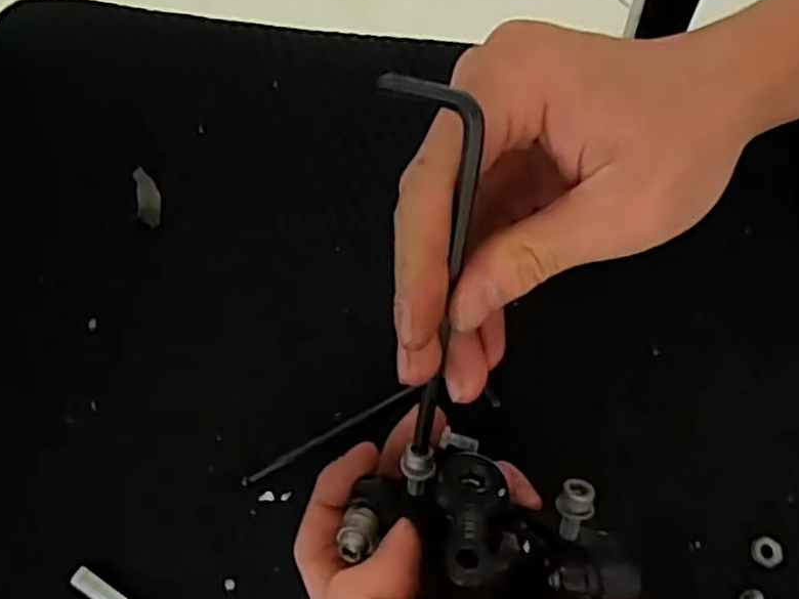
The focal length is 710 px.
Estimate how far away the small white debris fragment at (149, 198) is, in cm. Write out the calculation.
Edge pixels: (143, 168), (149, 228)
True size ≈ 2.8 cm
Apparent size = √((149 - 143)² + (228 - 168)²) = 60 px
Depth = focal length × true size / apparent size = 710 × 2.8 / 60 = 33.1 cm
